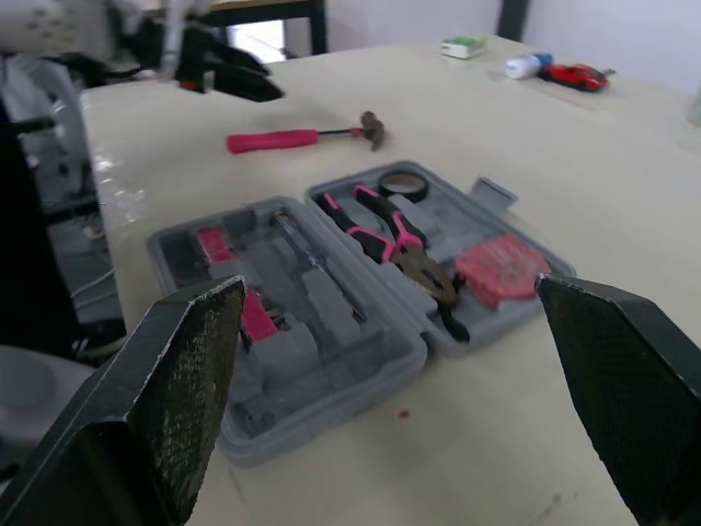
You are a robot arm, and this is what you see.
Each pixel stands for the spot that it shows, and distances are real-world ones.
Prompt: How far apart, point to point, are point [464, 241] and point [421, 175]?
Response: 3.8 inches

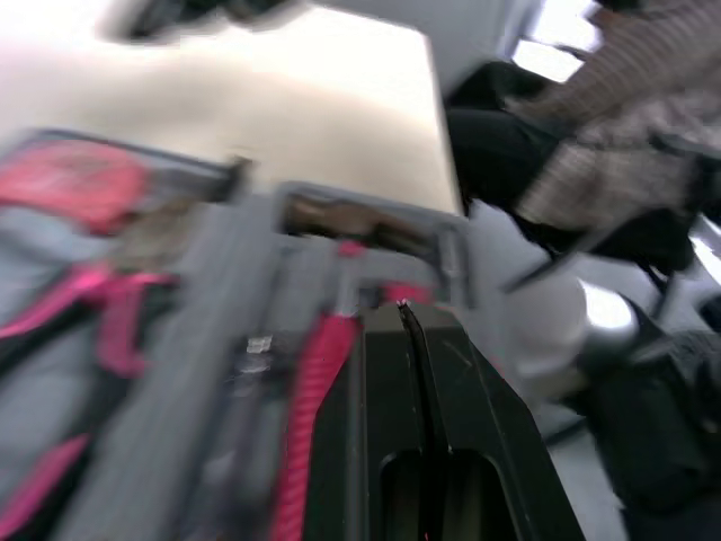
Prompt: How far apart, point to point, are point [245, 231] and point [67, 285]?
Response: 2.9 inches

